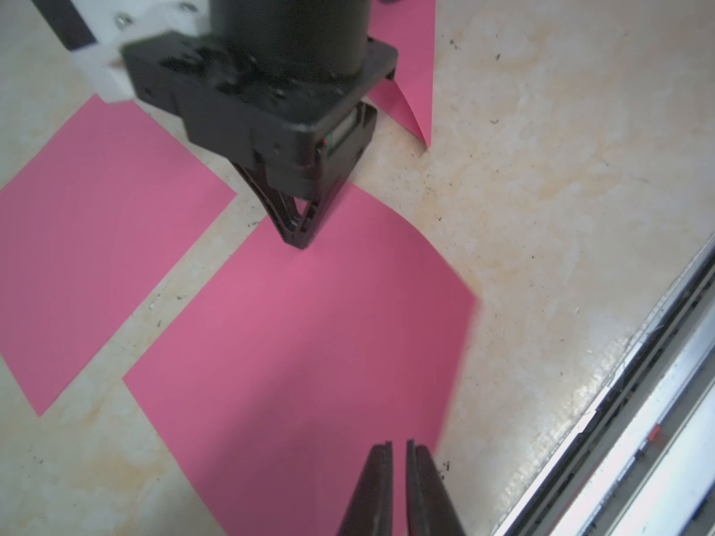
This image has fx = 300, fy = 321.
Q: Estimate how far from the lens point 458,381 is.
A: 15.3 centimetres
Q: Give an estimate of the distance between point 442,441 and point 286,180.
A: 13.6 centimetres
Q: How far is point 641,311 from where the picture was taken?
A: 14.3 centimetres
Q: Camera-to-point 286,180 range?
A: 11.1 centimetres
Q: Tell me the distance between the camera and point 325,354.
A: 17.3 centimetres
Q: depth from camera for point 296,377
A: 17.3 centimetres
